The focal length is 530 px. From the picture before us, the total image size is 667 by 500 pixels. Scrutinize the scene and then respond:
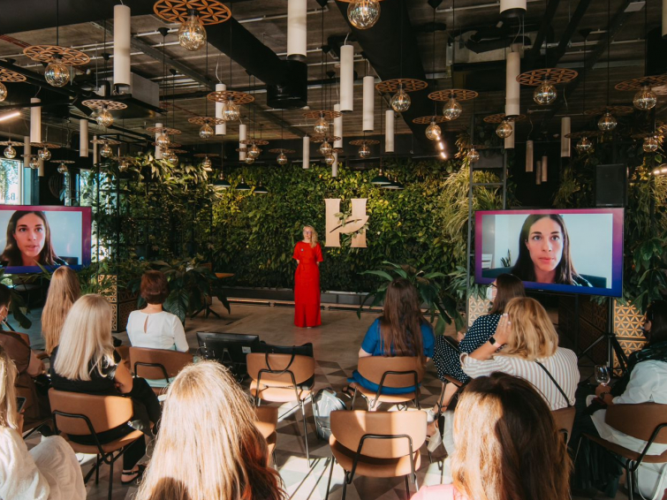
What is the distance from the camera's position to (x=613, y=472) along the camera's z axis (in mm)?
3256

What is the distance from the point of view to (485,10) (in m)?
5.66

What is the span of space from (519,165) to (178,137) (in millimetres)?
7991

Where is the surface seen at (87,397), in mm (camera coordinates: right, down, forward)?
(-1277, 769, 2658)

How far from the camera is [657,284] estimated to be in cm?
485

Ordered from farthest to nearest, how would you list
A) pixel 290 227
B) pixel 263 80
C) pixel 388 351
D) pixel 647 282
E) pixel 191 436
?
pixel 290 227 > pixel 263 80 > pixel 647 282 > pixel 388 351 > pixel 191 436

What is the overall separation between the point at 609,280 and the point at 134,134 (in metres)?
8.33

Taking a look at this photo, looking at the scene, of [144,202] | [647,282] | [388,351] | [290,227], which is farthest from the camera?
[290,227]

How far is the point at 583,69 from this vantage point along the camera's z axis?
20.9 ft

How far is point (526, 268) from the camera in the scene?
5.70 metres

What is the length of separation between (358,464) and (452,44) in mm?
4863

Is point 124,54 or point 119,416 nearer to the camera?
point 119,416

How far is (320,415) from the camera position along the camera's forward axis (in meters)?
3.86

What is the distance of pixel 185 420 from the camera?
141 centimetres

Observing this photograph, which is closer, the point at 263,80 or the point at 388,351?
the point at 388,351

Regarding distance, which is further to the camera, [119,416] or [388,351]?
[388,351]

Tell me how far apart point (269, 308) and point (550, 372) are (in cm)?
888

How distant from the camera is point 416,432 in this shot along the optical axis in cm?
261

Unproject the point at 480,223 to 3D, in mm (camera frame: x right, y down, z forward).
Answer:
(1571, -285, 5947)

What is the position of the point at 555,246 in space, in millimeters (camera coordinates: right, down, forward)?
(2180, -33, 5498)

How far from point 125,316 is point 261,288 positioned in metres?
4.42

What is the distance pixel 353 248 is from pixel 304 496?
9005 millimetres

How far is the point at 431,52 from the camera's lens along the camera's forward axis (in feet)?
22.6
